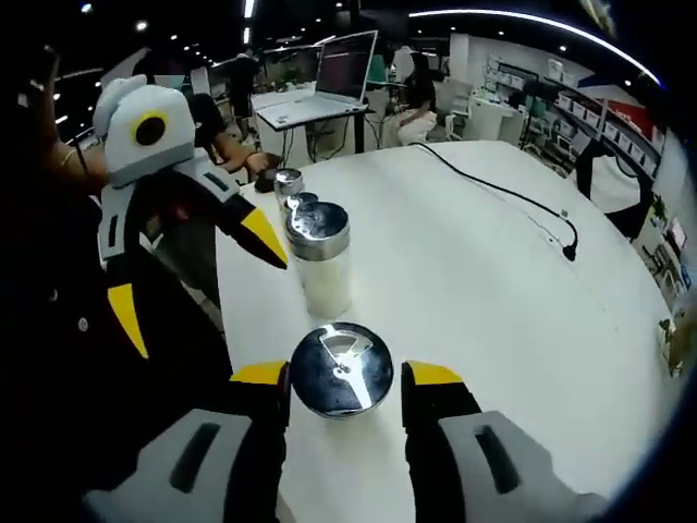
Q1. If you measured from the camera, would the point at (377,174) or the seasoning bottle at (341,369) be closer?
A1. The seasoning bottle at (341,369)

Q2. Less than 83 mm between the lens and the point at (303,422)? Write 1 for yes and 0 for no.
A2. 0

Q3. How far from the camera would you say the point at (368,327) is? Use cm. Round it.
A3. 25 cm

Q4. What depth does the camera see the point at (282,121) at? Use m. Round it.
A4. 0.48 m

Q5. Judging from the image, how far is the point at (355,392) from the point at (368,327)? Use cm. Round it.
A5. 15 cm

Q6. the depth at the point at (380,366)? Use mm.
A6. 111 mm

